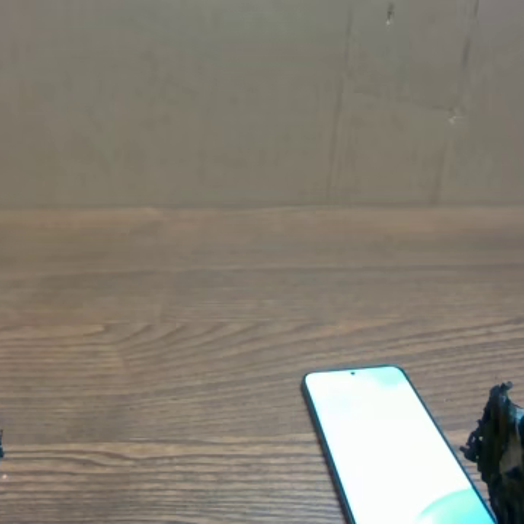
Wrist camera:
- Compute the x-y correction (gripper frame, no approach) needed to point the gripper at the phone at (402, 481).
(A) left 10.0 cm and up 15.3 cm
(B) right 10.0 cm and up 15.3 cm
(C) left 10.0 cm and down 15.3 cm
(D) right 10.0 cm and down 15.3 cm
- (D) right 10.0 cm and down 15.3 cm
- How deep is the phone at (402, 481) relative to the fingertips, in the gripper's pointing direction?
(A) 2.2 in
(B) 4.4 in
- (B) 4.4 in
